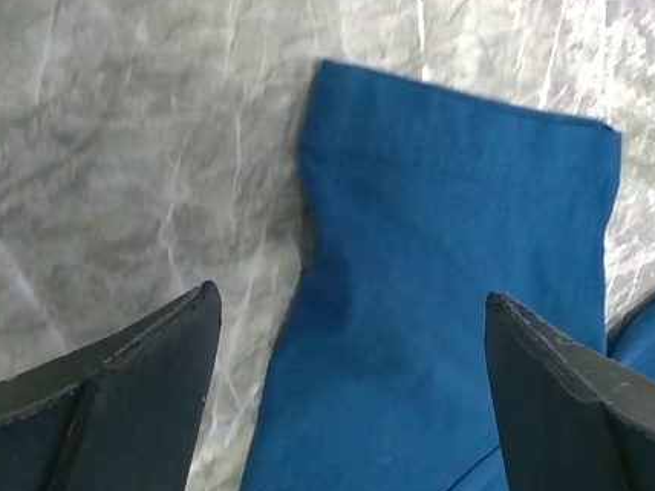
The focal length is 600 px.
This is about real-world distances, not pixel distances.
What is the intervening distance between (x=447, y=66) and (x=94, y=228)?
0.394 feet

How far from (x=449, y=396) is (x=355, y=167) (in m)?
0.110

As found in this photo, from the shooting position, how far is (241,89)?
0.521 ft

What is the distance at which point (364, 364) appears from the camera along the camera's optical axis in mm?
209

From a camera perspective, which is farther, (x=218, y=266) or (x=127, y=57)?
(x=218, y=266)

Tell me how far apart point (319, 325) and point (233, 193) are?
2.07 inches

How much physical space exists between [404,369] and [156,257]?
0.341ft

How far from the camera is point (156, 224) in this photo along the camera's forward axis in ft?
0.518

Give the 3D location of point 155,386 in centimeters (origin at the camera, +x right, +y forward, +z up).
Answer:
(-3.1, 11.0, -2.5)

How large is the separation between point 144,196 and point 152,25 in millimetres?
41

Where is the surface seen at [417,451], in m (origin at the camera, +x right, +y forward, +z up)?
(0.036, 0.240, -0.083)

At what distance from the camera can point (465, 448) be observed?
0.842ft

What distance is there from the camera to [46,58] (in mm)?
133

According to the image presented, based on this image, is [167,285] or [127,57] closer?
[127,57]

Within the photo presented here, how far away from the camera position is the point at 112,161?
0.147m

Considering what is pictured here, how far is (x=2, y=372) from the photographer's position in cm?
14.8

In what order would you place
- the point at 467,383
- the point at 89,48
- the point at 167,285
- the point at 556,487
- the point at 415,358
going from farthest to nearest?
the point at 467,383 → the point at 415,358 → the point at 167,285 → the point at 89,48 → the point at 556,487

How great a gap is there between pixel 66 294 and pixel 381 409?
0.119m

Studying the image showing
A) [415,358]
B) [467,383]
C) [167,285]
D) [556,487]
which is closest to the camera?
[556,487]

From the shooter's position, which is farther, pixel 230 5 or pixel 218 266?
pixel 218 266

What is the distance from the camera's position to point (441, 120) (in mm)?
197

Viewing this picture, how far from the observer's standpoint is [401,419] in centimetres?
22.9

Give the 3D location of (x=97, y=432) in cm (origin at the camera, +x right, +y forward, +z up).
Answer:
(-3.3, 8.8, -2.7)
